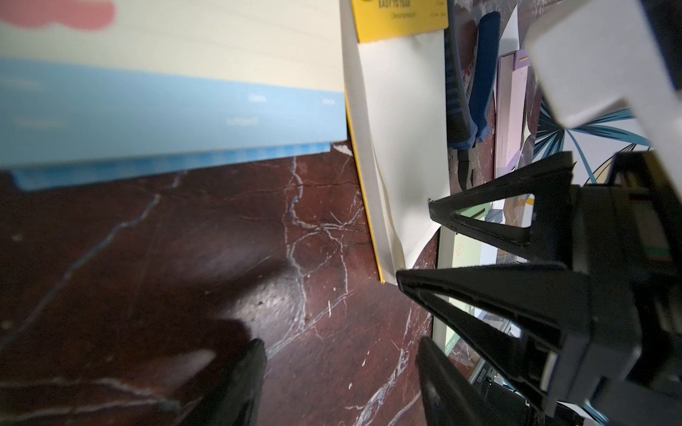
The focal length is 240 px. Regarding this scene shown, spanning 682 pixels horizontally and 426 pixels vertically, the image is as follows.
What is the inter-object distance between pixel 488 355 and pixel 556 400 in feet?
0.084

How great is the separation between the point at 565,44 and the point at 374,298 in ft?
0.458

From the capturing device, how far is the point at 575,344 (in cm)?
7.5

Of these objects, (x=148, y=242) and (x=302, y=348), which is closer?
(x=148, y=242)

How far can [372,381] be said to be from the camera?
172 mm

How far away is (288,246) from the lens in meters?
0.105

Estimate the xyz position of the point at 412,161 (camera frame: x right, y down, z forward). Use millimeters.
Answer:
(47, -31, 155)

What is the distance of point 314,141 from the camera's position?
8.9cm

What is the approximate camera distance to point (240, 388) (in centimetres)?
7.3

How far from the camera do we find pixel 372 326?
16.2 centimetres

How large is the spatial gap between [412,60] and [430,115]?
0.038 meters

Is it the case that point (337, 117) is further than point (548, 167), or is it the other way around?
point (548, 167)

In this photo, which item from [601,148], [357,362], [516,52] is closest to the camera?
[357,362]

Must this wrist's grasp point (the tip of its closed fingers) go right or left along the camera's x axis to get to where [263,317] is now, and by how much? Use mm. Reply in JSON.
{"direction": "left", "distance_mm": 32}

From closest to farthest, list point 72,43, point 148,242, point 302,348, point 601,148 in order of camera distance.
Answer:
point 72,43 → point 148,242 → point 302,348 → point 601,148

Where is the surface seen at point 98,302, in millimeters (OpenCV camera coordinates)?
(-65, 23, 64)

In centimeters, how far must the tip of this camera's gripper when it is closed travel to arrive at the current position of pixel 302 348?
3.3

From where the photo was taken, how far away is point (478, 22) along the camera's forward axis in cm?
22.7

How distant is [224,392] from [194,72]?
0.266 feet

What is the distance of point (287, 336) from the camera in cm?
11.1

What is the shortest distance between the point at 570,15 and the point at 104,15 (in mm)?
106

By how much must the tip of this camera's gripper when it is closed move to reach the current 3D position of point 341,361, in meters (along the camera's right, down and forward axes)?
(0.001, 0.033, 0.048)

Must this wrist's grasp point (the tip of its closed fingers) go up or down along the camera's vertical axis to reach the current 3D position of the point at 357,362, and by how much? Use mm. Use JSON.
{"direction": "down", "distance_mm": 41}

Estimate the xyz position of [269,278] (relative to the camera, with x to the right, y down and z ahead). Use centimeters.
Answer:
(-3.0, 2.6, 10.1)

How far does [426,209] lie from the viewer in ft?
0.592

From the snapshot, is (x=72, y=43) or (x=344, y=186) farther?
(x=344, y=186)

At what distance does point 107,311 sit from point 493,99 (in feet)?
1.215
